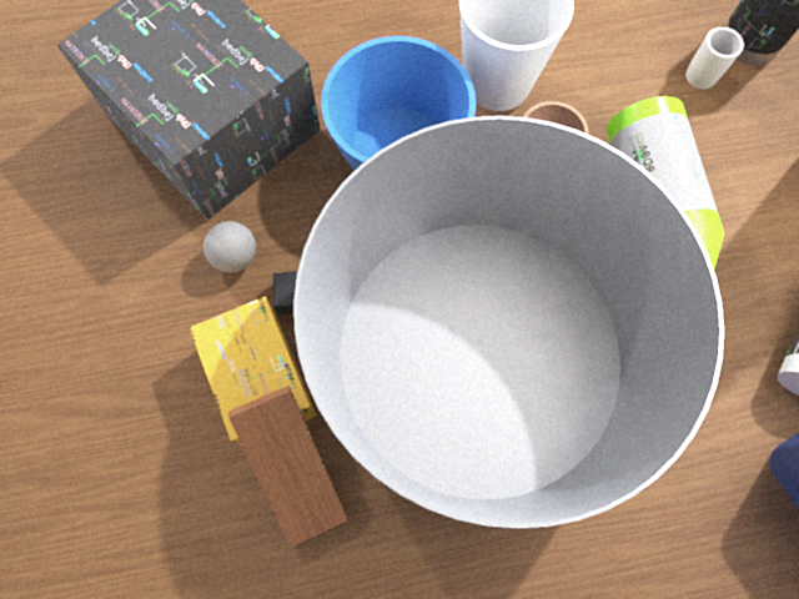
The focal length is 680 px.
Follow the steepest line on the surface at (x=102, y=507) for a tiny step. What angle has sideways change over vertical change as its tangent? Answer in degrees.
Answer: 90°
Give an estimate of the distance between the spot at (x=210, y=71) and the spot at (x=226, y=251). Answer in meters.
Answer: 0.13 m
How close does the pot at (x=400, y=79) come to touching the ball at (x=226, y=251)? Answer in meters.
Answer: 0.09 m
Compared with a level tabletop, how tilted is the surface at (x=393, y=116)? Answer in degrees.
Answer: 0°
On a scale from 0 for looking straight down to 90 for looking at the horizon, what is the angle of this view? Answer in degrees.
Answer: 18°
